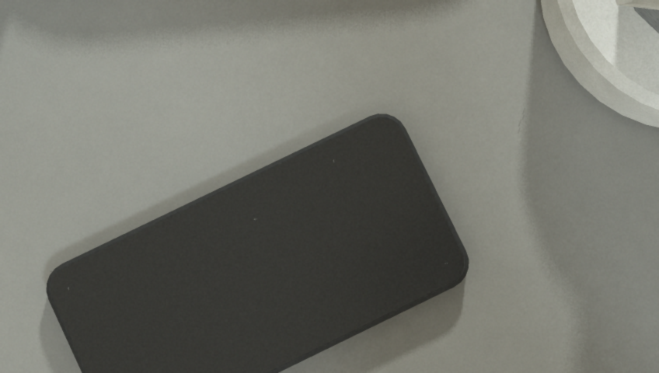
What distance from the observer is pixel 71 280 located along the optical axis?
1.411 ft

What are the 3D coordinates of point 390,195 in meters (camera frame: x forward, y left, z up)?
(0.433, -0.023, -0.003)

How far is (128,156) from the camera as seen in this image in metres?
0.443

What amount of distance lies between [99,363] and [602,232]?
19.3 centimetres

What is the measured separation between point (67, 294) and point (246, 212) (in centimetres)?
7.2

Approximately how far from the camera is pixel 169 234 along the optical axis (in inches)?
17.00

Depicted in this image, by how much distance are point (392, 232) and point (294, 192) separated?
3.9 centimetres

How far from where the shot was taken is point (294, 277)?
1.410ft

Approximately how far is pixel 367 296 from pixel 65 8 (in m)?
0.160

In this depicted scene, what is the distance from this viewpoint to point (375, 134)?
43.5cm

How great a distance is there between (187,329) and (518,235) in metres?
0.128

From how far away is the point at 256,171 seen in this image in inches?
17.13

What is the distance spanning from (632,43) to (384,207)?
106 mm

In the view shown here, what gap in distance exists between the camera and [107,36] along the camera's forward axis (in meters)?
0.448

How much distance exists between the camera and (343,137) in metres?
0.435

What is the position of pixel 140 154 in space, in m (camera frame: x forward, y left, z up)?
(0.443, 0.072, 0.012)

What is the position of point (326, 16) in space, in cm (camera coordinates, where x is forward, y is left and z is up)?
(44.8, 0.1, 6.5)

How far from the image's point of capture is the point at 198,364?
0.427 metres
